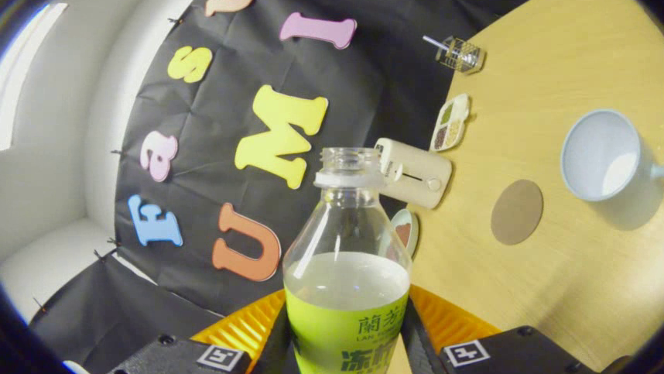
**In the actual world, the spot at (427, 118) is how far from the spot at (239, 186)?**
72.4 cm.

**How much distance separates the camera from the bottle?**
9.6 cm.

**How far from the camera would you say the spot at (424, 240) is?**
59.1 cm.

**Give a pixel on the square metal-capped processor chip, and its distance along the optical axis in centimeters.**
No square metal-capped processor chip in view.

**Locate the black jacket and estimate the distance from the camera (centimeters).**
Not in frame.

